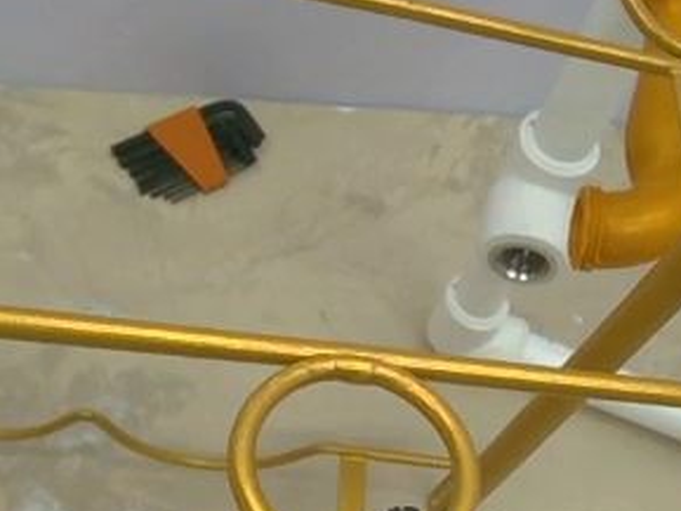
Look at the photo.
Depth to the spot at x=241, y=189, please. 0.577 m
How far back from the lens is the spot at x=36, y=380? 0.499 m
What's the distance from my viewpoint to the spot at x=354, y=114? 0.621 m
The spot at x=552, y=116 and the spot at x=512, y=323: which one is nearer to the camera? the spot at x=552, y=116
distance camera the spot at x=639, y=427 0.541 m
Tell me the distance from the viewpoint to the spot at x=128, y=406. 0.500 m
Report the point-to-point distance between the spot at x=512, y=323 and the spot at x=552, y=116. 0.160 m
